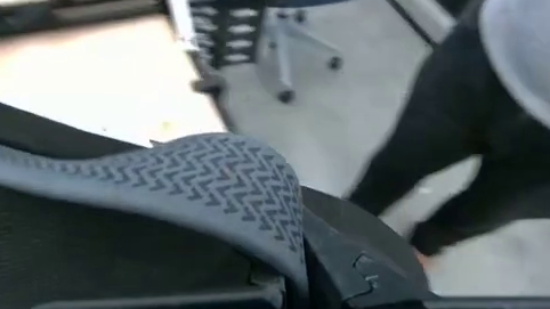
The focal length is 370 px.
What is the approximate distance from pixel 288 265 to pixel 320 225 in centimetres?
2.1

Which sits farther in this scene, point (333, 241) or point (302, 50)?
point (302, 50)

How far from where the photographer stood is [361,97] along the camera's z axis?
1.885 metres

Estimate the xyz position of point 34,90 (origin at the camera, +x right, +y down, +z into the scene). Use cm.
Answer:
(-37.5, -10.0, 55.0)

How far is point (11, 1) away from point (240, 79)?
119.5 centimetres

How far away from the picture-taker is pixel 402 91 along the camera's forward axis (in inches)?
78.10

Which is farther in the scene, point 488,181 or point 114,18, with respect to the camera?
point 488,181

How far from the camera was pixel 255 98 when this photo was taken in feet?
5.653

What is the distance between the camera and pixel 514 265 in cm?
154.5

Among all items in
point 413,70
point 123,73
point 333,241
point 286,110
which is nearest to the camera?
point 333,241

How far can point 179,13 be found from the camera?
0.652 metres

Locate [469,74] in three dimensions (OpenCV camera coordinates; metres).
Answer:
(0.350, -0.144, 0.683)

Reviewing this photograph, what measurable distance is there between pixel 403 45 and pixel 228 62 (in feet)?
5.384

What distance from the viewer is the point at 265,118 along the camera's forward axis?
1.678 metres

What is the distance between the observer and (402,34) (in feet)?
7.414

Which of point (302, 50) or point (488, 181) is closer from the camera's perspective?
point (488, 181)

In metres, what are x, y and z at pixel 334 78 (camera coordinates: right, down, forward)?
(0.305, -0.393, 1.919)

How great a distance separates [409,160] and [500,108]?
0.821 feet

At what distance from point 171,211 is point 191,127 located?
20.50 inches

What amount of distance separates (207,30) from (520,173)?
2.290ft

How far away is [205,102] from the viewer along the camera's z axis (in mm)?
613

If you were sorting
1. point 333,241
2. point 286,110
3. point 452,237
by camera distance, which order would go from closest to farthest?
point 333,241 → point 452,237 → point 286,110

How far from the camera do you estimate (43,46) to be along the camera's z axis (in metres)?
0.600
